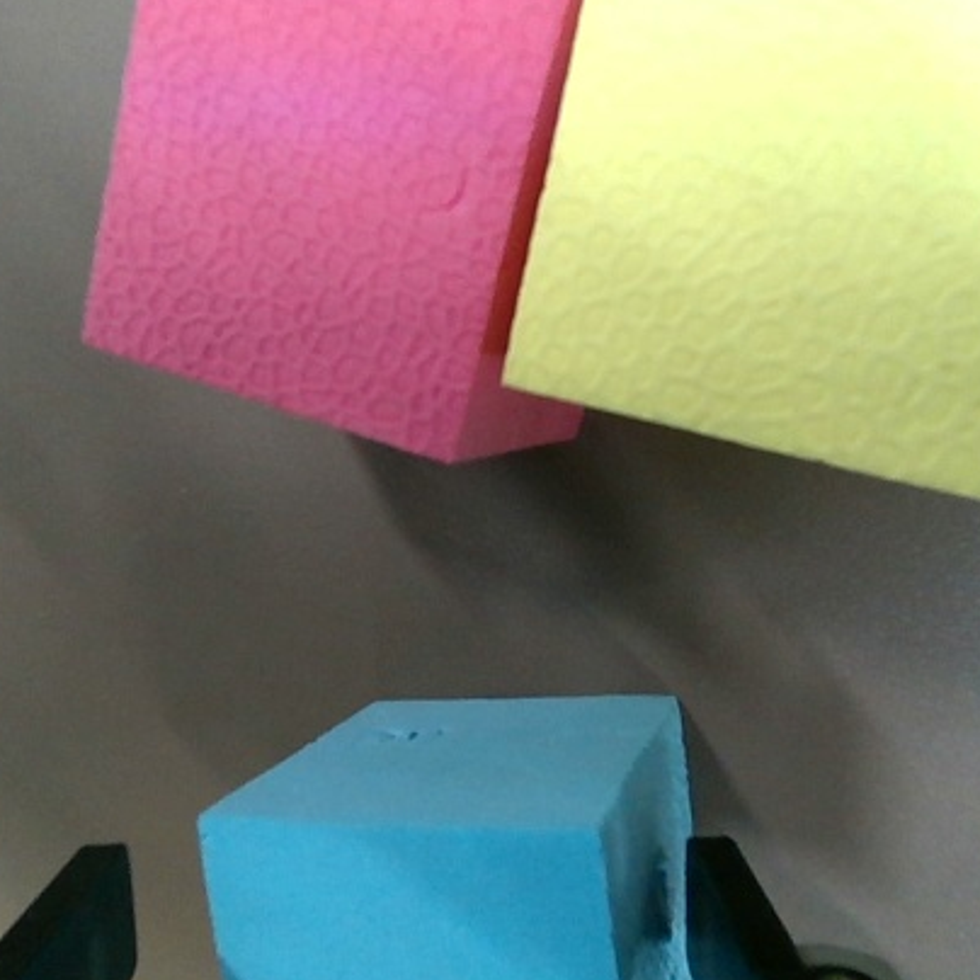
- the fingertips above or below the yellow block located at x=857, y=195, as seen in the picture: below
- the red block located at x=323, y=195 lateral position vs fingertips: 8 millimetres left
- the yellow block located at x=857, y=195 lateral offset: 48 millimetres right
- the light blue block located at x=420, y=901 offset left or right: 4 millimetres right
